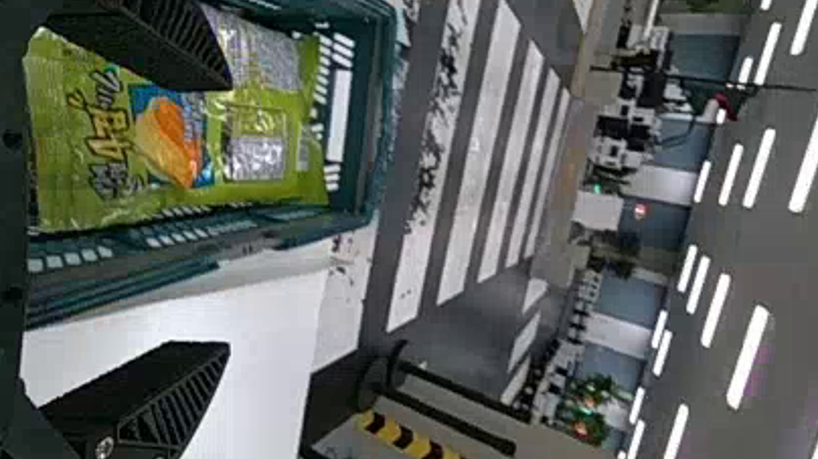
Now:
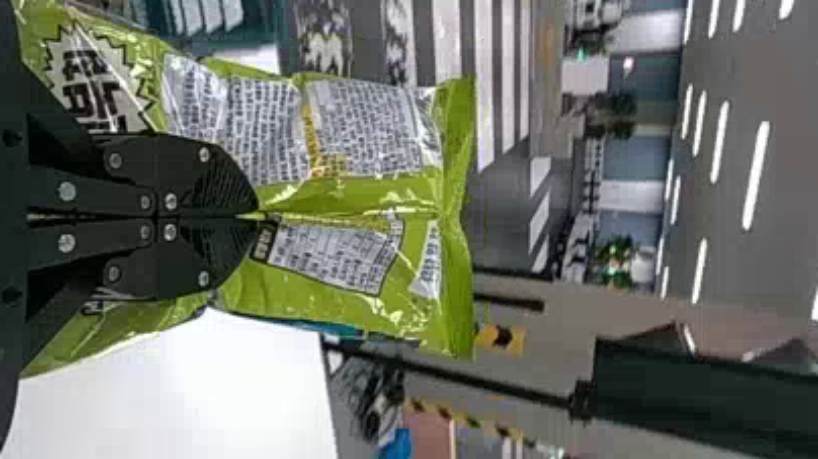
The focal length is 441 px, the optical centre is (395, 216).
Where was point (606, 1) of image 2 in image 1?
[629, 149]
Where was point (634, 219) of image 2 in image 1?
[617, 360]
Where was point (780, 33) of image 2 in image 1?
[790, 225]
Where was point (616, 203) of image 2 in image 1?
[603, 338]
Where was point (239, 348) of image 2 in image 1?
out of view
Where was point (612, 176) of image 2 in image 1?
[603, 311]
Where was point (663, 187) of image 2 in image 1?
[651, 333]
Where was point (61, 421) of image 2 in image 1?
out of view
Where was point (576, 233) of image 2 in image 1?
[557, 361]
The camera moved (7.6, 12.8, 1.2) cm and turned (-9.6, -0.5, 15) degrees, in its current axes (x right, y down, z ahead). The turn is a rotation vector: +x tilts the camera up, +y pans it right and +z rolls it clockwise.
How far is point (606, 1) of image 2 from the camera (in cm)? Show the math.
Same point in image 1: (629, 149)
Lens distortion: small
Without the rotation = (629, 149) rotated by (9.6, 0.5, -15) degrees = (610, 7)
Disparity in y = 7 - 1 = 6 px, too small to triangulate
Estimated depth ~ 819.1 cm
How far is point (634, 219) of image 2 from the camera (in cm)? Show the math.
Same point in image 1: (617, 360)
Lens distortion: small
Without the rotation = (617, 360) rotated by (9.6, 0.5, -15) degrees = (635, 223)
Disparity in y = 223 - 219 = 4 px, too small to triangulate
Estimated depth ~ 1375.8 cm
